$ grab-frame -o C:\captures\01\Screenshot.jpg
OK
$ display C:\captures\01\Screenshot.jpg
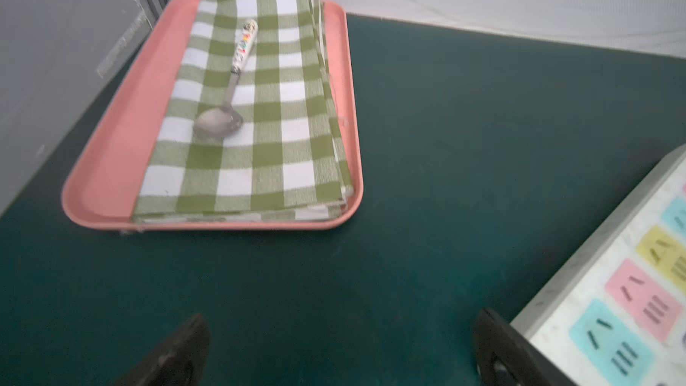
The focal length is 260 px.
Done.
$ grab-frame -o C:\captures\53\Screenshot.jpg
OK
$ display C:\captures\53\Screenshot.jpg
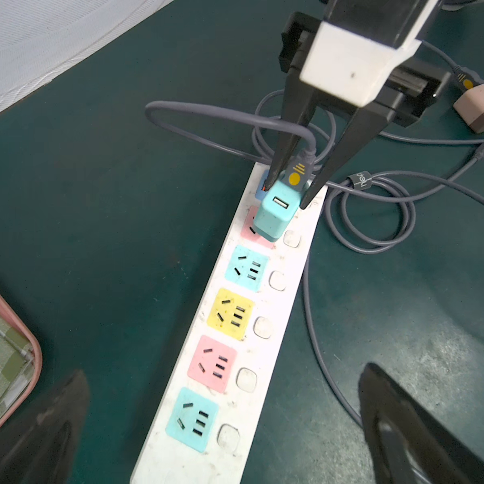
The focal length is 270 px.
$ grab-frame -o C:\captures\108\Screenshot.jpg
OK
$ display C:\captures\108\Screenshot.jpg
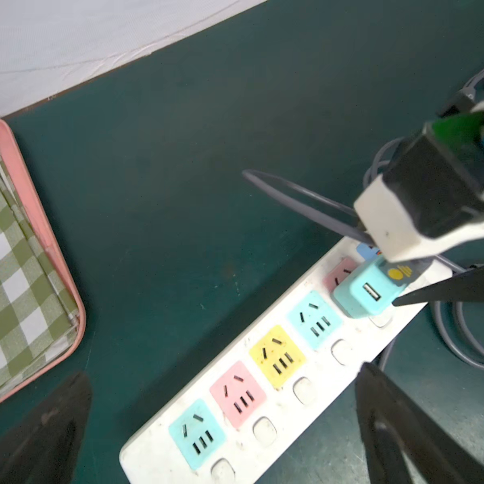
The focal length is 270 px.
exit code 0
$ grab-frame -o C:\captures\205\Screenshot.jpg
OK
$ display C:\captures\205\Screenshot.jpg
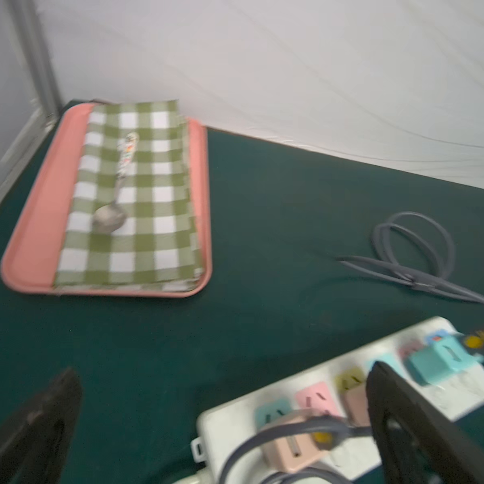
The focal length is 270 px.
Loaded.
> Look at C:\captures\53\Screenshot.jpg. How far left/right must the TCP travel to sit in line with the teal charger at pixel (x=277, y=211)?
Right 5.1 centimetres
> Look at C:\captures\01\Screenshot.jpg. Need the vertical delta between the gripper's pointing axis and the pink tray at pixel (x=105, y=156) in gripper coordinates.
Up 1.5 centimetres
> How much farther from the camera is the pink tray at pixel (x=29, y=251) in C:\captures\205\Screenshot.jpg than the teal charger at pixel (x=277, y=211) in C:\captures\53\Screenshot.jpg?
8.5 centimetres
